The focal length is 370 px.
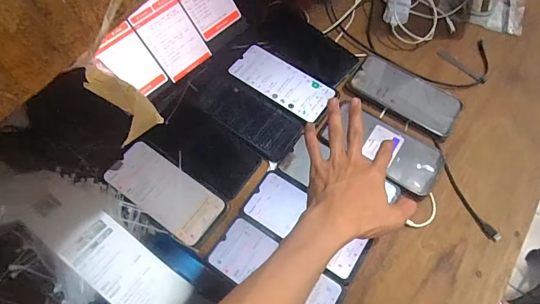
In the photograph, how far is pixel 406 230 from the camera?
484mm

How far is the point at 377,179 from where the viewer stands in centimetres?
41.8

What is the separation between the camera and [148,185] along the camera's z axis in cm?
48.5

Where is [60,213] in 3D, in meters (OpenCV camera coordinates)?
(-0.206, 0.060, 0.362)

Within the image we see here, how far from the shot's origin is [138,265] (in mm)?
352

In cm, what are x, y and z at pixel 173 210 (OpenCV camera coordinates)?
(-12.5, 7.5, 47.5)

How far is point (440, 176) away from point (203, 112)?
1.137ft

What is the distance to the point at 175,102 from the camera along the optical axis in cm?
54.2

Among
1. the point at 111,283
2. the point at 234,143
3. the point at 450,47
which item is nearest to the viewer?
the point at 111,283

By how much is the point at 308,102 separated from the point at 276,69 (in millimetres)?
79

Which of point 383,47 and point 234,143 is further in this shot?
point 383,47

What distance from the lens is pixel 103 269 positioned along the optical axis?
13.79 inches

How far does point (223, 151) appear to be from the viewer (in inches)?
20.39

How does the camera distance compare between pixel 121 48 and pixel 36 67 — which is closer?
pixel 36 67

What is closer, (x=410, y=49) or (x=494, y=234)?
(x=494, y=234)

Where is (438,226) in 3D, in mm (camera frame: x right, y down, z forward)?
(223, 98, 488)

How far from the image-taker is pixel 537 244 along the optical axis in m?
1.205

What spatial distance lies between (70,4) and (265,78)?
0.427 meters

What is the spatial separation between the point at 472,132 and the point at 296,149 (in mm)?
263

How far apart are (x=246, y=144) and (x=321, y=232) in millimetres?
209

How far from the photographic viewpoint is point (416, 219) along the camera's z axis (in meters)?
0.489

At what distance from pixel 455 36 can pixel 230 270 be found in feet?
1.725

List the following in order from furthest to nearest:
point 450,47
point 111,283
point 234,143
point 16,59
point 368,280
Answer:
point 450,47 → point 234,143 → point 368,280 → point 111,283 → point 16,59
